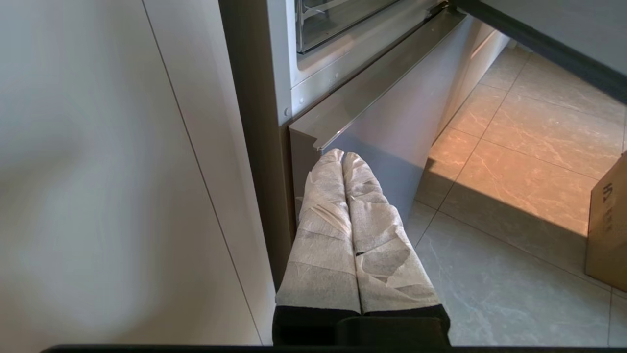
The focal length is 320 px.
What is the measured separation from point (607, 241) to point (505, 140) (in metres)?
0.689

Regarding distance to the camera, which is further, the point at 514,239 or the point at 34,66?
the point at 514,239

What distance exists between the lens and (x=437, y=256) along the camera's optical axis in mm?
1160

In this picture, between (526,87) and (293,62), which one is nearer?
(293,62)

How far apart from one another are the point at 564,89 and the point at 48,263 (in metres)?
2.478

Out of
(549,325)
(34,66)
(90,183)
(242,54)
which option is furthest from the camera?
(549,325)

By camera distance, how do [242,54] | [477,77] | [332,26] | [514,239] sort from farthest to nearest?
[477,77]
[514,239]
[332,26]
[242,54]

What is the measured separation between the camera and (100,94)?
0.225m

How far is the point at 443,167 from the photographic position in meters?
1.477

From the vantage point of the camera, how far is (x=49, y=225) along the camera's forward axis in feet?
0.769

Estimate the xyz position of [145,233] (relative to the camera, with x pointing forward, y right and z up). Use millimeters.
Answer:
(313, -165, -52)

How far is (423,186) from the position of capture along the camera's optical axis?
4.577 ft

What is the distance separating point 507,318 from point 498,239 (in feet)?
1.002

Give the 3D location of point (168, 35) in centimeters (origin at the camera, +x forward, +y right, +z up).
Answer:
(24.7, -11.2, 11.2)

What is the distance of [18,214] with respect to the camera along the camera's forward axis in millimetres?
215

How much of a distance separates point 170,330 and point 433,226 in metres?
1.063

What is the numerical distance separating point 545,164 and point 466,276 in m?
0.781

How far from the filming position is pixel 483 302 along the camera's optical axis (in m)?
1.047

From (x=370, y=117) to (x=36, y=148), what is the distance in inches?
14.02

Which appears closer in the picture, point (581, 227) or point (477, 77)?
point (581, 227)

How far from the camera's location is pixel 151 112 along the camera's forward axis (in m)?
0.263

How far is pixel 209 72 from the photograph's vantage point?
29.6 cm

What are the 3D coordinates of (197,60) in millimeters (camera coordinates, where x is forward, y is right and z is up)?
(278, -102, 104)
